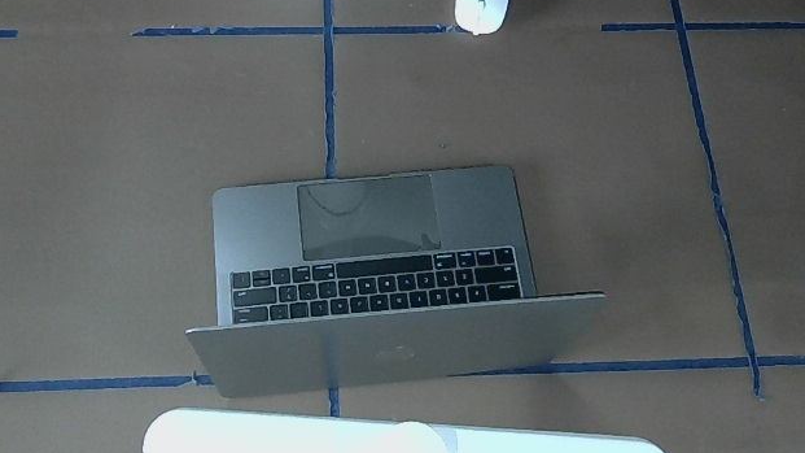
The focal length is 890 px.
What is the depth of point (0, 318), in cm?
84.6
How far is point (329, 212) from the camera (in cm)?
89.4
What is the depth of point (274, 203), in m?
0.89
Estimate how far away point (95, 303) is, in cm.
85.4
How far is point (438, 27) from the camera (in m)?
1.01
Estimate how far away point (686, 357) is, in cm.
85.5
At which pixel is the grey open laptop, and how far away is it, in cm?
(288, 300), 85.2 cm
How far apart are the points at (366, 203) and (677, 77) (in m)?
0.39
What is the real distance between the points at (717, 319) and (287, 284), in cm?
42.2
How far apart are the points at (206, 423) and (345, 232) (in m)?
0.43
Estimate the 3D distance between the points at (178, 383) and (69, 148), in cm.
28.4
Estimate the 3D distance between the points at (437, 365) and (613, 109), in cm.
35.2
